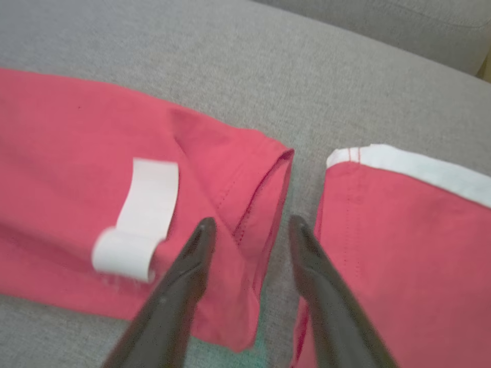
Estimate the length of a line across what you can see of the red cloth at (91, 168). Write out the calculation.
Actual size ~ 13.2 cm
Opposite edges: (59, 306), (112, 85)
Size in pixels = sqrt((112 - 59)**2 + (306 - 85)**2) = 227 px
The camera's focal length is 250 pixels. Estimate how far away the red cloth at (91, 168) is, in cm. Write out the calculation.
Distance = focal length * actual size / size in pixels = 250 * 13.2 / 227 = 14.5 cm
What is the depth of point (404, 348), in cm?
10.2
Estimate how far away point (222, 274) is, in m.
0.11
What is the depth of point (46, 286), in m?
0.12
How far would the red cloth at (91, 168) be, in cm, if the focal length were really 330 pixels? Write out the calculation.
Distance = focal length * actual size / size in pixels = 330 * 13.2 / 227 = 19.2 cm
